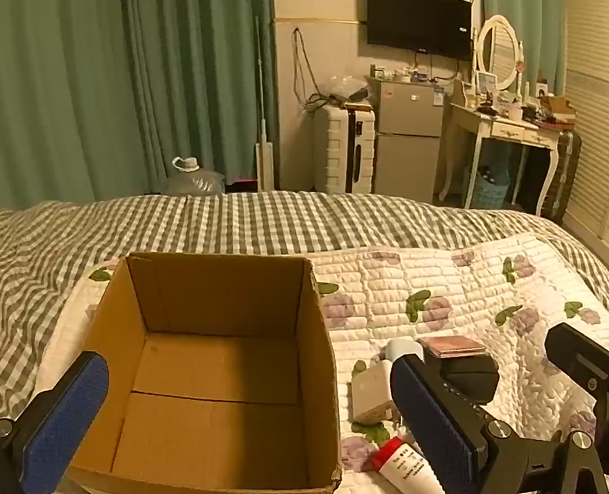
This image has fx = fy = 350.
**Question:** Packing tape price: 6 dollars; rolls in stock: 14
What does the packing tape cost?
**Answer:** The packing tape costs 6 dollars.

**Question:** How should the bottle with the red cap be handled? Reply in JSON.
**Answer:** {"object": "bottle with red cap", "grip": "around the white body", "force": "gentle", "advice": "Keep the cap closed and lift it slowly."}

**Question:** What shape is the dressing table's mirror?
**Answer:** The mirror is oval.

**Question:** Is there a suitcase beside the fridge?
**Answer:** Yes, a light-coloured suitcase stands next to the fridge.

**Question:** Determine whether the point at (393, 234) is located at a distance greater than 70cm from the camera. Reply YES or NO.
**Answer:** NO.

